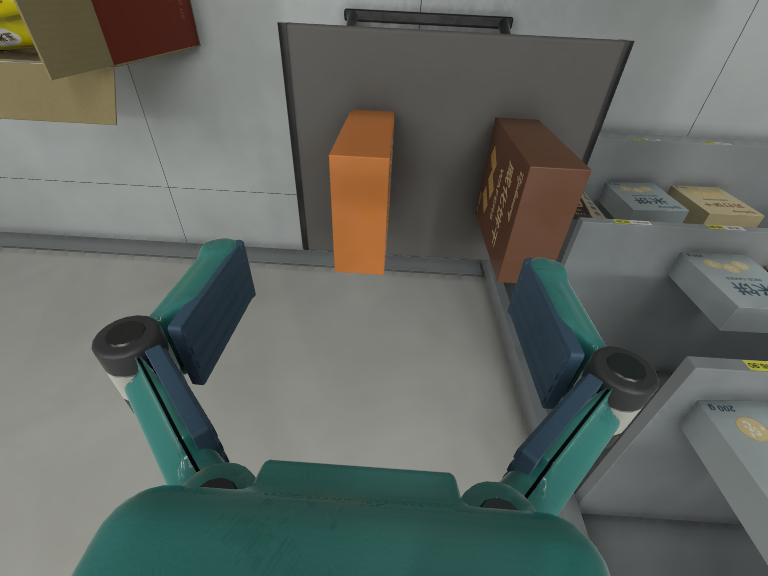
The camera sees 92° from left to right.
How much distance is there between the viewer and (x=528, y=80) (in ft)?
1.437

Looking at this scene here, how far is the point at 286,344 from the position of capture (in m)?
1.028

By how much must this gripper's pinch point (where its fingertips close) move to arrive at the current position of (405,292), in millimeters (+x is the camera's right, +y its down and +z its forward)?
(72, 20, 1093)

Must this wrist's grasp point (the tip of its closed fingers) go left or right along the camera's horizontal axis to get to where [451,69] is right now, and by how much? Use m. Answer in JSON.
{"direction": "right", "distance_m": 0.079}

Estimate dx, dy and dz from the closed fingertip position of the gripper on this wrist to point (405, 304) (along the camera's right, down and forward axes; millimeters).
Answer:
(69, 57, 1045)

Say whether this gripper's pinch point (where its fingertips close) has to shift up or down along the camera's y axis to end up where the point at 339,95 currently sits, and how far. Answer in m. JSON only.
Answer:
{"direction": "up", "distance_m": 0.232}

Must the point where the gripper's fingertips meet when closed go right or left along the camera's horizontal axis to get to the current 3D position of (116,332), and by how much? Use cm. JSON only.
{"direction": "left", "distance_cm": 6.5}

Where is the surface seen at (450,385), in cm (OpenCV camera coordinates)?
(16.8, 24.7, 94.2)

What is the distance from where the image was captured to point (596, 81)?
0.435m

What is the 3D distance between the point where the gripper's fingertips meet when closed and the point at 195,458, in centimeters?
8.2

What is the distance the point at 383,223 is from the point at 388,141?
81 millimetres

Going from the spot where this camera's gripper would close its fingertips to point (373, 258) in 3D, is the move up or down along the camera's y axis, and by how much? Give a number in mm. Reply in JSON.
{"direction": "up", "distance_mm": 27}

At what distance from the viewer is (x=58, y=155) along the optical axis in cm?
120.8

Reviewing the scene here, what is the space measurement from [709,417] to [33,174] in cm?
184.8

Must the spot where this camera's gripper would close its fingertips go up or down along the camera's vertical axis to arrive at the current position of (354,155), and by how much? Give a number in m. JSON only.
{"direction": "up", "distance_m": 0.114}

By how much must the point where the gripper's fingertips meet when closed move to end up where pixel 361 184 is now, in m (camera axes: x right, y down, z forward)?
(-0.020, -0.092, 0.213)

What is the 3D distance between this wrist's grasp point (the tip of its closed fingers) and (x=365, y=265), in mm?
271

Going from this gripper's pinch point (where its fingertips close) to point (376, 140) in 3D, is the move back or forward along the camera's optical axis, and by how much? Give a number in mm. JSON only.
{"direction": "forward", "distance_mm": 235}

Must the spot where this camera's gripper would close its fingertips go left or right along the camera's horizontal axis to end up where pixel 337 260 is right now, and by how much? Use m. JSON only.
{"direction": "left", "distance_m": 0.050}
